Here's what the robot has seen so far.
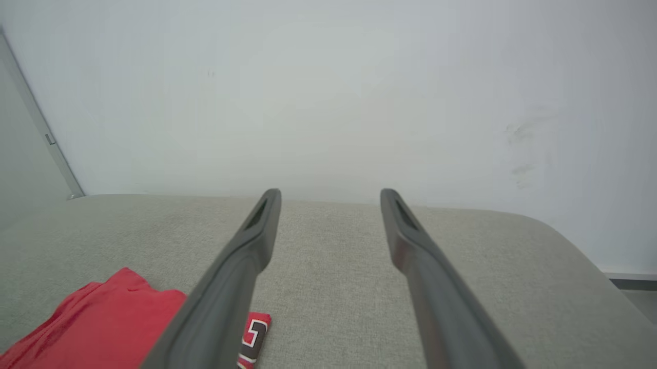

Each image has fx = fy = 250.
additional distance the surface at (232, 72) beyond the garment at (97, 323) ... 384 mm
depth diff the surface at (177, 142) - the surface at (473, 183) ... 104 mm
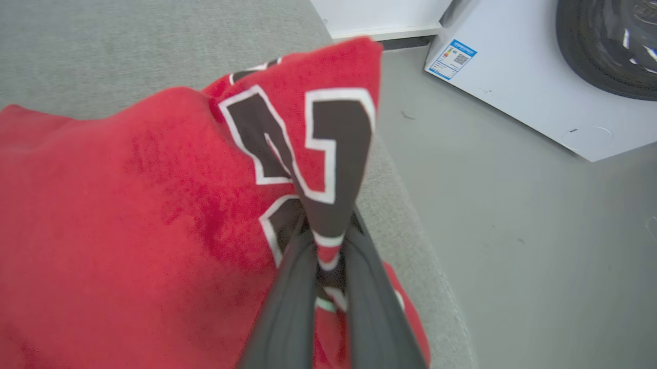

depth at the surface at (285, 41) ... 221 mm
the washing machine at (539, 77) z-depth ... 655 mm
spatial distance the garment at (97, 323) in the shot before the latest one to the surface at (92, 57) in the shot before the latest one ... 778 mm
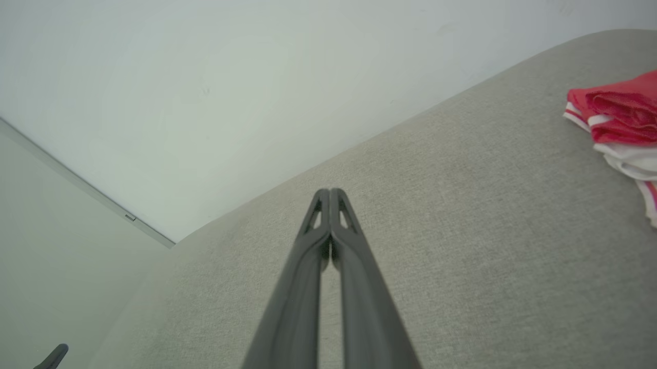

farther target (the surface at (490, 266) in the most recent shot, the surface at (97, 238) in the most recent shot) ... the surface at (97, 238) in the most recent shot
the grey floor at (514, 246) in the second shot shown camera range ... 684 mm
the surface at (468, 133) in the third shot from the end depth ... 579 mm
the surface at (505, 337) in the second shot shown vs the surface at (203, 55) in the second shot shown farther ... the surface at (505, 337) in the second shot shown
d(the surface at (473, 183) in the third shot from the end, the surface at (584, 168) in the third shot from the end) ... 244 mm
